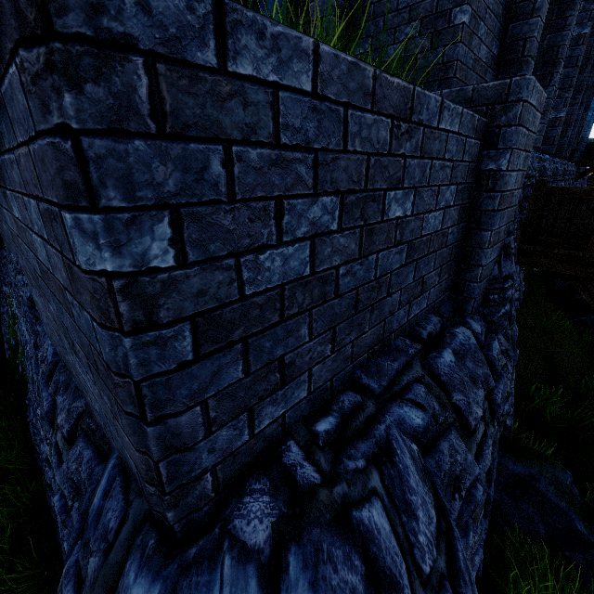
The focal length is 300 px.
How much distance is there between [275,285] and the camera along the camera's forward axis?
131cm

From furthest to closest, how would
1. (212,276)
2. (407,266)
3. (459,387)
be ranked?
1. (459,387)
2. (407,266)
3. (212,276)

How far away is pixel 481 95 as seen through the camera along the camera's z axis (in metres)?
2.77

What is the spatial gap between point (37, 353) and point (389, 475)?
4.55 m

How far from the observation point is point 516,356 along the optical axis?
4.15 m

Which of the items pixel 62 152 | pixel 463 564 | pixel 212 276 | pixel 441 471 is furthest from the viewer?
pixel 441 471

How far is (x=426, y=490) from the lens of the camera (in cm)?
163

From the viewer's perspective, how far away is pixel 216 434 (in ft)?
4.26

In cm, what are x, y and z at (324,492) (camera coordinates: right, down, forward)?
(13, 96, 146)

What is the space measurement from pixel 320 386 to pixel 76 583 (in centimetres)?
148

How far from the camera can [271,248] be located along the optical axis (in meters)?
1.24

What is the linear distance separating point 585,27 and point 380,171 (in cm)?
1158

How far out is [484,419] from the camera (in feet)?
9.25

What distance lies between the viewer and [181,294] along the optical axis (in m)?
1.00

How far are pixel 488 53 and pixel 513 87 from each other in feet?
9.39

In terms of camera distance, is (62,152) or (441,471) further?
(441,471)

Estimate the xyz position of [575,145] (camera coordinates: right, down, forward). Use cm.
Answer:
(1330, -724, 1416)

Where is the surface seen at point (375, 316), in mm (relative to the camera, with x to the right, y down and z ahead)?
(564, 137, 2137)

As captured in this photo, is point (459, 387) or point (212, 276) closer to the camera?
point (212, 276)

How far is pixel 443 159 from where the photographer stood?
2266mm

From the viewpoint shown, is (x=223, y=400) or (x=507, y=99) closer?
(x=223, y=400)

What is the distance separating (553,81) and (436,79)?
488 centimetres

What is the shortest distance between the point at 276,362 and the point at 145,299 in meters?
0.72
